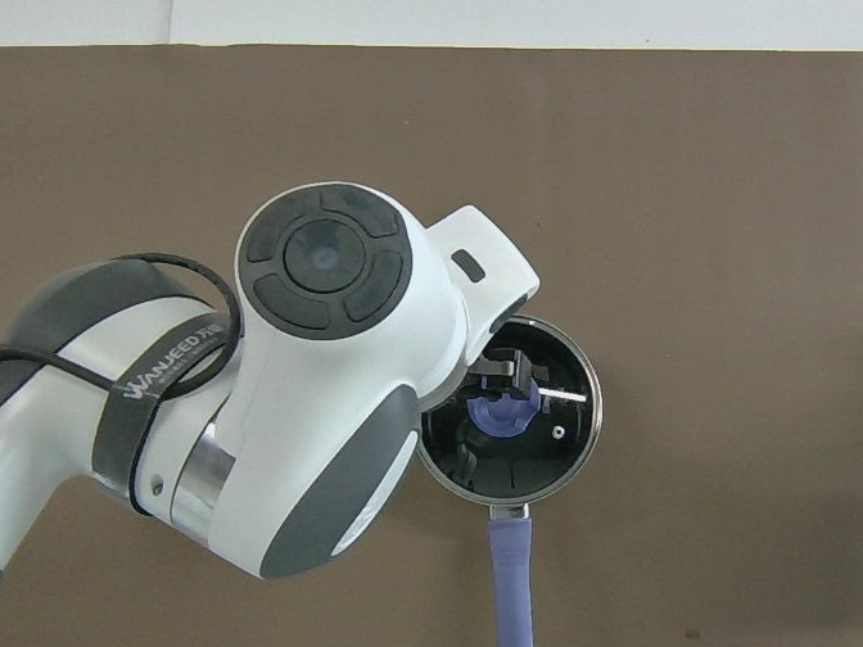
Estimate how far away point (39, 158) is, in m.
0.91
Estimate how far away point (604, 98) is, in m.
0.93
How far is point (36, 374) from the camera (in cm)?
35.0
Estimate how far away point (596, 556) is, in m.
0.86
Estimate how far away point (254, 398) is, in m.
0.34
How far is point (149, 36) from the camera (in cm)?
93.4
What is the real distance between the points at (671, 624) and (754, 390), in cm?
24.5
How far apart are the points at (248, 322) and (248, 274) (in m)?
0.02
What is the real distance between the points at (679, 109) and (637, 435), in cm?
34.7
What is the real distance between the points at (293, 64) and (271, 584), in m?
0.54
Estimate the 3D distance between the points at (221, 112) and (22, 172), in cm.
21.0
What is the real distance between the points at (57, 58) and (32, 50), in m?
0.03
